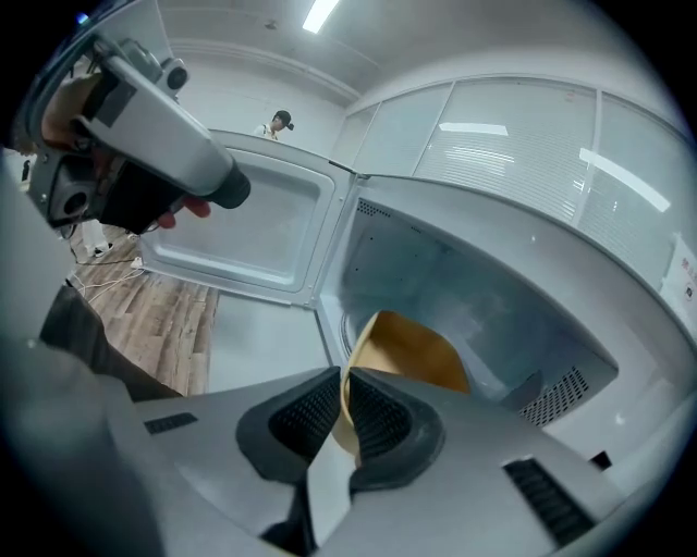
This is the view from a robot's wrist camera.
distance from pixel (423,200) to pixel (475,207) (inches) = 1.8
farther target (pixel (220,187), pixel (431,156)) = pixel (431,156)
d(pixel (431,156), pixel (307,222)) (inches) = 50.3
